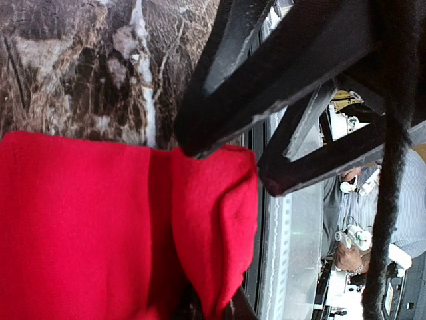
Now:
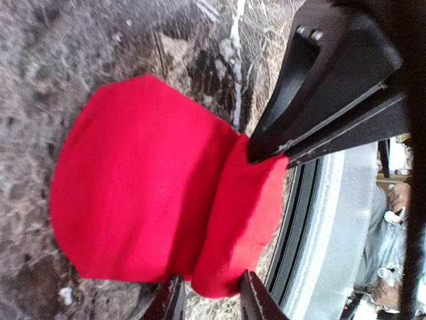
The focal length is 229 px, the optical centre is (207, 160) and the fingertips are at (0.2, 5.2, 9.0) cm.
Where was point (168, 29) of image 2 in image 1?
[28, 28]
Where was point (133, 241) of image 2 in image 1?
out of view
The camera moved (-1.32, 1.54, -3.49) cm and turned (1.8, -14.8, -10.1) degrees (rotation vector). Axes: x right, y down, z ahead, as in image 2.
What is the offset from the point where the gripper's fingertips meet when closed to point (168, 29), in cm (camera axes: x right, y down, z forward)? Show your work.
In image 1: (28, 28)
Lens distortion: too large to triangulate
Depth by eye ≈ 9.1 cm
Right of the camera ≈ -1.8 cm
Down from the camera ≈ -5.9 cm
Offset = (right, down, depth) - fingertips = (-1.8, -5.9, 9.1) - (0.2, 5.2, 9.0) = (-2.0, -11.1, 0.1) cm
Would closing now pinch that exact spot? no
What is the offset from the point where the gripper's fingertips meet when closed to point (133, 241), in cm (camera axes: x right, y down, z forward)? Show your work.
In image 1: out of view, so can't triangulate
Depth by eye ≈ 7.7 cm
Right of the camera ≈ -2.7 cm
Down from the camera ≈ 2.9 cm
Offset = (right, down, depth) - fingertips = (-2.7, 2.9, 7.7) - (0.2, 5.2, 9.0) = (-2.9, -2.3, -1.3) cm
Would closing now pinch that exact spot? no
